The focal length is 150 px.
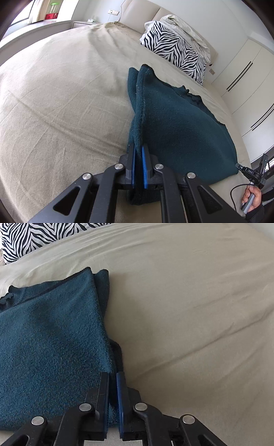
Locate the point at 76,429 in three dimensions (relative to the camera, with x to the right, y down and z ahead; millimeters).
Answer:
(-25, 42, 55)

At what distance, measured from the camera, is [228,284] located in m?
0.198

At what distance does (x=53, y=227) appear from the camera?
1.562 ft

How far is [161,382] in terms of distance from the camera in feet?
0.405

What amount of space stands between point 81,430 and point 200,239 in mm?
418

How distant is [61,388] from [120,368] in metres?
0.056

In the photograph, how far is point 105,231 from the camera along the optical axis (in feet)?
1.361

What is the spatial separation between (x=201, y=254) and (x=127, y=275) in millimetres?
164

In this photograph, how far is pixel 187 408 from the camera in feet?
0.354

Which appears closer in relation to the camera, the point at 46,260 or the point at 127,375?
the point at 127,375

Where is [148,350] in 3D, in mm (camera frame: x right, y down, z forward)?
(11, 15, 142)

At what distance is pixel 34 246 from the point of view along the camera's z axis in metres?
0.490

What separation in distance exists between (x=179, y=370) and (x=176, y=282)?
0.426ft

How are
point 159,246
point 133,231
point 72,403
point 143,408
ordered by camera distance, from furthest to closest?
1. point 133,231
2. point 159,246
3. point 72,403
4. point 143,408

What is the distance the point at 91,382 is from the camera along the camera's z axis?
0.122m

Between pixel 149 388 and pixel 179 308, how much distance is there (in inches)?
3.86

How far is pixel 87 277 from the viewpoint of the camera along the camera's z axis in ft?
0.704

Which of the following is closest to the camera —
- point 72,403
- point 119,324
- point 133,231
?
point 72,403

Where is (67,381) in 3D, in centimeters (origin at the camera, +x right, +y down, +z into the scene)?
(-6.0, 4.2, 12.3)

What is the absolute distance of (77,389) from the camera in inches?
4.70

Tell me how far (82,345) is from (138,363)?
56mm

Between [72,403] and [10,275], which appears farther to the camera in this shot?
[10,275]

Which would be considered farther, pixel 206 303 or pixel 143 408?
pixel 206 303
